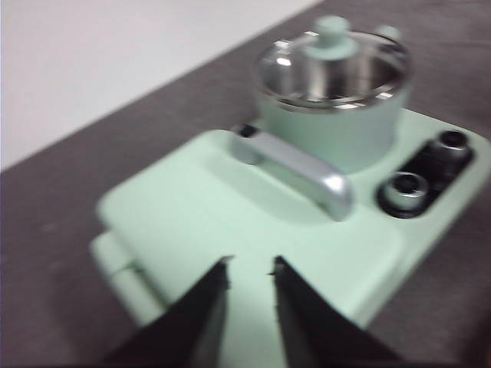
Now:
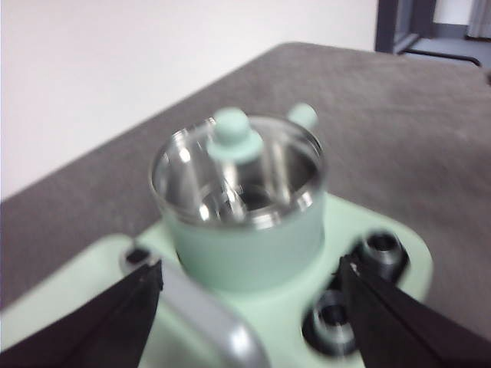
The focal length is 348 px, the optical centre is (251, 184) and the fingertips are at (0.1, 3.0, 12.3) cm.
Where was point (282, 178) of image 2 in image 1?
[362, 88]
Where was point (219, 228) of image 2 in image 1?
[312, 109]
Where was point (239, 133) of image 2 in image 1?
[339, 35]
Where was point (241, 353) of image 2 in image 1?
[336, 189]
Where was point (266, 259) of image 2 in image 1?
[348, 140]
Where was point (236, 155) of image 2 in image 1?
[334, 54]
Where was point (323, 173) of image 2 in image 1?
[407, 75]
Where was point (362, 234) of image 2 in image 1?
[433, 136]
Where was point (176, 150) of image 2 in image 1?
[274, 56]
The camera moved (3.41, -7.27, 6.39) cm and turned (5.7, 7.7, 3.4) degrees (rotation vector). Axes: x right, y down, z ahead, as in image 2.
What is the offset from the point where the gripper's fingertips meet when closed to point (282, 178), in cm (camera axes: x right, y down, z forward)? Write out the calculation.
In image 1: (362, 88)
Lens distortion: small
Without the rotation = (362, 88) rotated by (-5.7, -7.7, -3.4) degrees = (306, 122)
Shift in y = 122 - 178 = -56 px
Pixels from centre = 122 - 184 = -62 px
Depth = (focal length × move down - pixels from centre × move ahead) / shift = (348 × (-7.27) - (-62) × 6.39) / (-56) = (-2529.96 - (-396.18)) / (-56) = -2133.78 / (-56) = 38.1 cm
Right of the camera = (x - centre x) × depth / focal length = (282 - 251) × 38.1 / 348 = 3.4 cm
Down from the camera = (y - centre y) × depth / focal length = (178 - 184) × 38.1 / 348 = -0.7 cm
Offset = (right, down, depth) - fingertips = (3.4, -0.7, 38.1) - (0.1, 3.0, 12.3) = (3.3, -3.7, 25.8) cm
Between the fingers? no
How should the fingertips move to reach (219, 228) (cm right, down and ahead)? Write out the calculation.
In image 1: (312, 109)
Lens distortion: small
Without the rotation = (312, 109) rotated by (-5.7, -7.7, -3.4) degrees = (261, 143)
Shift in y = 143 - 228 = -85 px
Pixels from centre = 143 - 184 = -41 px
Depth = (focal length × move down - pixels from centre × move ahead) / shift = (348 × (-7.27) - (-41) × 6.39) / (-85) = (-2529.96 - (-261.99)) / (-85) = -2267.97 / (-85) = 26.7 cm
Right of the camera = (x - centre x) × depth / focal length = (219 - 251) × 26.7 / 348 = -2.5 cm
Down from the camera = (y - centre y) × depth / focal length = (228 - 184) × 26.7 / 348 = 3.4 cm
Offset = (right, down, depth) - fingertips = (-2.5, 3.4, 26.7) - (0.1, 3.0, 12.3) = (-2.6, 0.4, 14.4) cm
Between the fingers? no
